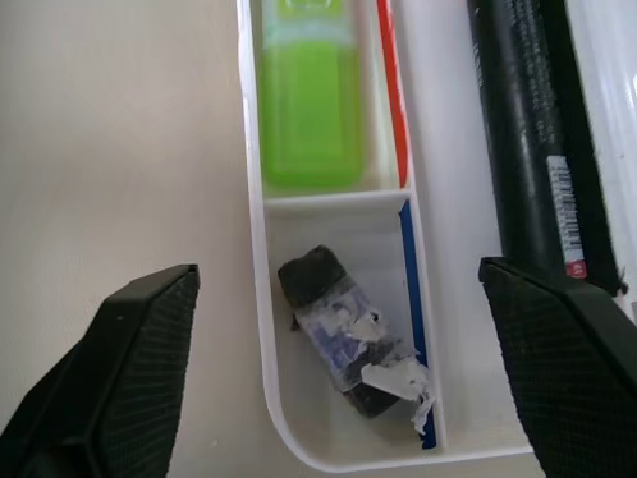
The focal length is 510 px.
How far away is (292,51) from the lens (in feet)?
0.399

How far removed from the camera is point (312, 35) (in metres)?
0.122

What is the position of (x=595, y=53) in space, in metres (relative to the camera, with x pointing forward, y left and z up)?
(0.140, -0.076, 0.051)

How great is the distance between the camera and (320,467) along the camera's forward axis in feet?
0.373

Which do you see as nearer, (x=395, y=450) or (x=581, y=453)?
(x=581, y=453)

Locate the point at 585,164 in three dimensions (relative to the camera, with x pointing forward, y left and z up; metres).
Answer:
(0.121, -0.063, 0.018)

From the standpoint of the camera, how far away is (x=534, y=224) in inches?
4.63

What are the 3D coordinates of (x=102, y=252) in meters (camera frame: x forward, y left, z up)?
(0.131, 0.057, -0.004)

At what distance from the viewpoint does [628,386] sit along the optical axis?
62 millimetres

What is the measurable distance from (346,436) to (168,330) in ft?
0.190

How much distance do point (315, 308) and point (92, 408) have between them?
6.3 centimetres

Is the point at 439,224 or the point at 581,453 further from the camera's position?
the point at 439,224

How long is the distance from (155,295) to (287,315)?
5.1cm

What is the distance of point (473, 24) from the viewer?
0.133 m

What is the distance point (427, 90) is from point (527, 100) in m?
0.030

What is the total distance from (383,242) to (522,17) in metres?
0.066

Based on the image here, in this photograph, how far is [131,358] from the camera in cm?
6.7

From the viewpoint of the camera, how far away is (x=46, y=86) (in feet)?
0.446

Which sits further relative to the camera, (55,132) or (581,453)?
(55,132)

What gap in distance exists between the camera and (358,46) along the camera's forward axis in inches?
5.37

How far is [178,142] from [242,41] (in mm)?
33
